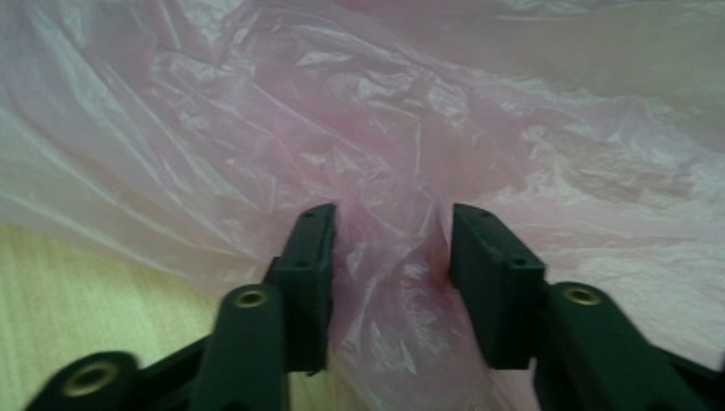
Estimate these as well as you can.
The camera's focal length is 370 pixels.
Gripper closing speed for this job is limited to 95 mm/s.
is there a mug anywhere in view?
No, there's no mug in view.
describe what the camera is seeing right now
Two dark gripper fingers are around a bunched-up part of a thin, translucent pink plastic bag, with a light wood-look surface showing underneath.
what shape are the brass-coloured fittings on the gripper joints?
They're round, like small rings.
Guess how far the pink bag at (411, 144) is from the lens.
0.134 m, roughly.
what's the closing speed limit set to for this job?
It's limited to 95 mm/s.
